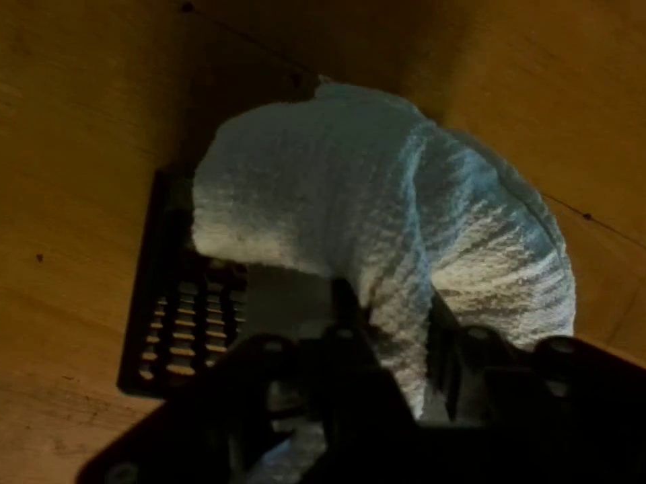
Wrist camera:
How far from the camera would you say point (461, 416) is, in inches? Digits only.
5.0
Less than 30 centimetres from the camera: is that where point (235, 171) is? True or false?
true
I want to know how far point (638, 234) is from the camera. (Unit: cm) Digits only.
36.6
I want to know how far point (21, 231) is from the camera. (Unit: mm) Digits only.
270
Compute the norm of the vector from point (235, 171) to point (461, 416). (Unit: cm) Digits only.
10.3
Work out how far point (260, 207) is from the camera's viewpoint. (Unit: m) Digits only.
0.165
